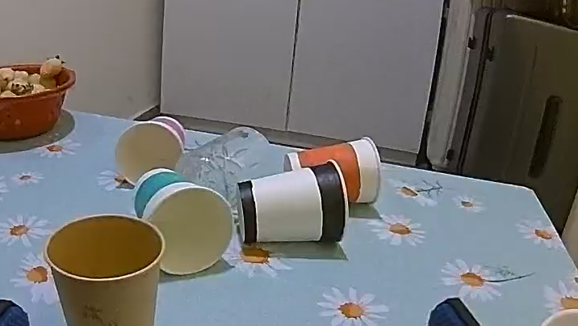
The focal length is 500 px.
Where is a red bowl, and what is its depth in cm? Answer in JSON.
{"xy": [18, 116], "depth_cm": 60.7}
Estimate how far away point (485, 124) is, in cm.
117.8
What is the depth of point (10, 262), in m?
0.392
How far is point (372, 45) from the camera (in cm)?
164.1
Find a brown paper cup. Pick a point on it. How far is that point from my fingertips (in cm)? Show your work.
Where the fingertips would meet: at (228, 307), depth ≈ 12.9 cm
Brown paper cup: at (102, 261), depth ≈ 30.5 cm
Forward = object depth − fingertip depth = 30.5 − 12.9 = 17.6 cm
Right of the fingertips ≈ -7.8 cm
Down from the fingertips ≈ 2.1 cm
Distance = √(forward² + right² + down²) = √(17.6² + (-7.8)² + 2.1²) = 19.4 cm
